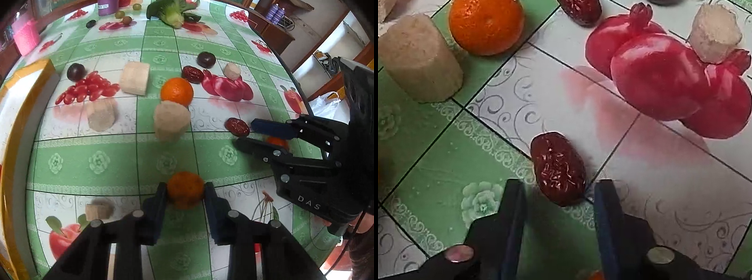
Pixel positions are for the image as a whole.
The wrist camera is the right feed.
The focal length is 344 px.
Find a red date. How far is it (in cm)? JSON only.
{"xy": [557, 170], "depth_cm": 12.8}
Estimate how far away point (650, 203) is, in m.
0.13
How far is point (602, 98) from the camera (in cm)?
15.4
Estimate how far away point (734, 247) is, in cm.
11.7
